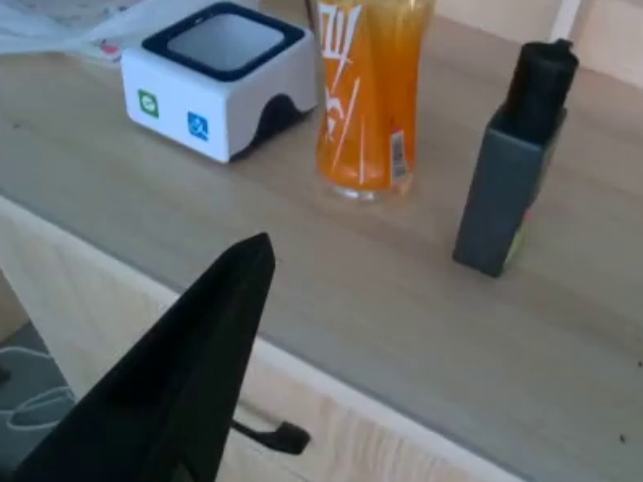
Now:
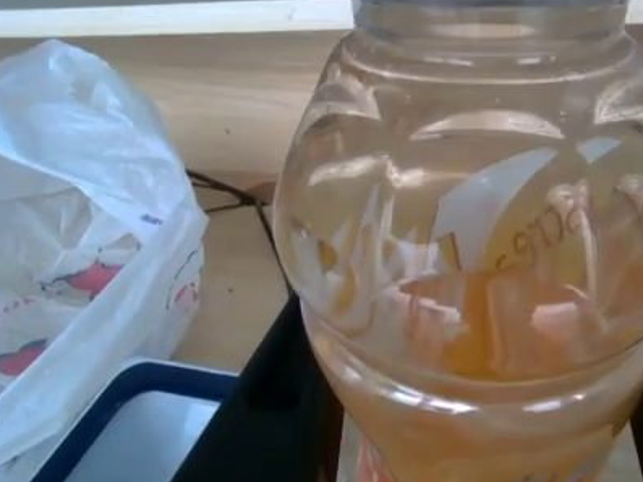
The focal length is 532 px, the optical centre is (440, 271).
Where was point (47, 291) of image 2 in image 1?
out of view
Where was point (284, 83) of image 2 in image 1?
out of view
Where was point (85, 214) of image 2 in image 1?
out of view
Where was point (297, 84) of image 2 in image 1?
out of view
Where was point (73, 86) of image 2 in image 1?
out of view
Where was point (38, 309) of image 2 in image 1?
out of view
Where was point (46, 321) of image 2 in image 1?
out of view
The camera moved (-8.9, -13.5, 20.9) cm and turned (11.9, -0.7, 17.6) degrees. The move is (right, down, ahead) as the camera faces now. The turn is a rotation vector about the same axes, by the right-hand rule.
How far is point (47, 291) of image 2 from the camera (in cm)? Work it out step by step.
Match in image 1: out of view, so can't triangulate
Depth ≈ 39.7 cm
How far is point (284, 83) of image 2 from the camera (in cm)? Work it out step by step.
Match in image 1: out of view, so can't triangulate
Depth ≈ 47.9 cm
